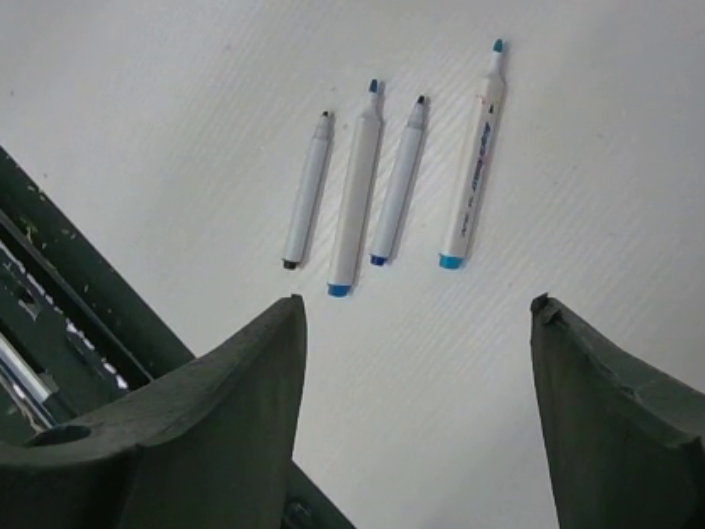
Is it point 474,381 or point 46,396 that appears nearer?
point 474,381

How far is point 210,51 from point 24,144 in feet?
0.496

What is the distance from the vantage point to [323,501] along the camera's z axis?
374 mm

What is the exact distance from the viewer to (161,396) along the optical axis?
94 mm

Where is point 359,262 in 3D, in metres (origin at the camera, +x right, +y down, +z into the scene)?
(0.004, -0.001, 0.344)

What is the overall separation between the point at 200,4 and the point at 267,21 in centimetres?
4.6

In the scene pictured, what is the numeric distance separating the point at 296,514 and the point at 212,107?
0.773ft

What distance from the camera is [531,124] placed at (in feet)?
0.982

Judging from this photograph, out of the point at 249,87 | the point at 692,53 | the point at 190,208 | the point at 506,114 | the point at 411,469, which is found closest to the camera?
the point at 692,53

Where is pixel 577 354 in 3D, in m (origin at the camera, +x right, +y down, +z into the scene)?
(0.036, 0.015, 0.104)

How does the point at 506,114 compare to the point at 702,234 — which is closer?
the point at 702,234

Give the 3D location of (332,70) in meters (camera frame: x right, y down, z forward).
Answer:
(-0.010, -0.101, 0.342)

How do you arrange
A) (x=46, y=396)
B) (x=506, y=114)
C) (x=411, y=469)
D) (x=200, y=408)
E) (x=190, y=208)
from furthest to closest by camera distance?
(x=46, y=396), (x=190, y=208), (x=411, y=469), (x=506, y=114), (x=200, y=408)

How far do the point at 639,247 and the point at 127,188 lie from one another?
0.955 feet

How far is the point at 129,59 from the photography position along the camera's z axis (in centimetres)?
39.8

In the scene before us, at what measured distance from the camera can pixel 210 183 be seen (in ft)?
1.247

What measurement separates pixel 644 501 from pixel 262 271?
309 millimetres

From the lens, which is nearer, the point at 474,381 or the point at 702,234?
the point at 702,234

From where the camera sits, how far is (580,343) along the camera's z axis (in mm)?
108

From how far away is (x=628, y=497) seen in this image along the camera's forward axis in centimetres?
7.9

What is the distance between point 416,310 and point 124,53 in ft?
0.764

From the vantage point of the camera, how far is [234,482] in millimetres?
96

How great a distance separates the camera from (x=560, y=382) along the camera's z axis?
0.117 m
